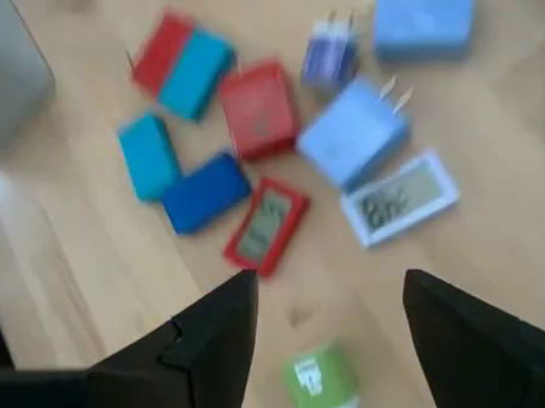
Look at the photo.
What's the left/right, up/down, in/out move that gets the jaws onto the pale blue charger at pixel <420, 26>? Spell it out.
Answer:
Six centimetres right, eight centimetres up, sixteen centimetres forward.
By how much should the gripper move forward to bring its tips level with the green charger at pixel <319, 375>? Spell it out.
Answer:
Eight centimetres.
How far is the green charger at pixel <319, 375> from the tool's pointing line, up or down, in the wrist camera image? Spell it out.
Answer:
Ten centimetres down.
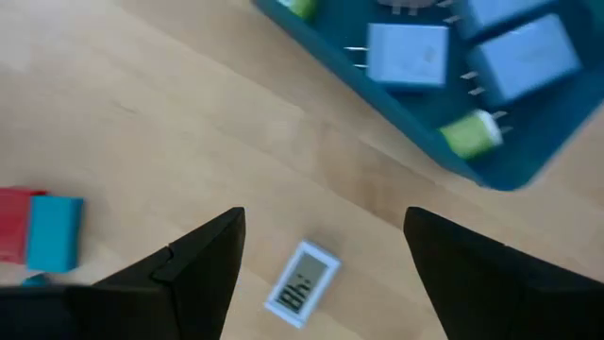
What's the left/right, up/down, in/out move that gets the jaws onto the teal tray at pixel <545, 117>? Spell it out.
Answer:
Seventeen centimetres right, one centimetre up, thirteen centimetres forward.
